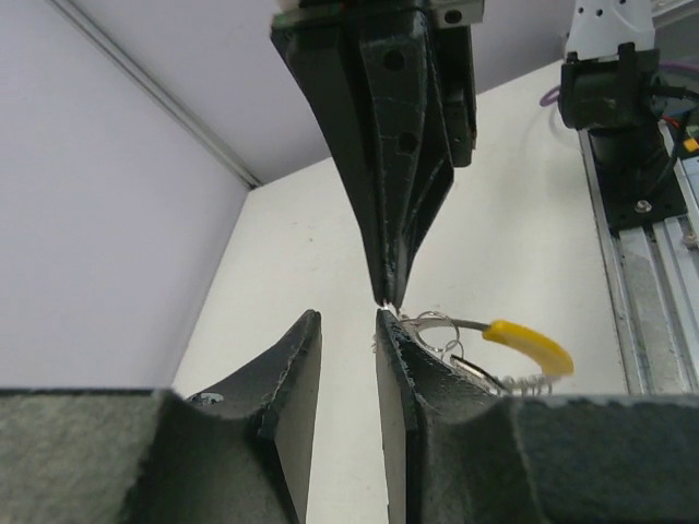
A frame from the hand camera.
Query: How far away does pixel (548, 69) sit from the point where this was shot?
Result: 65.6 centimeters
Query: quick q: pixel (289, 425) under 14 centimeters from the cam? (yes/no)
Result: Yes
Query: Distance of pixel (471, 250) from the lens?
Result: 54.9 centimeters
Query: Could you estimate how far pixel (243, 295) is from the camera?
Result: 79.6 centimeters
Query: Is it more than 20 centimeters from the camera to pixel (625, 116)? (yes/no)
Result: Yes
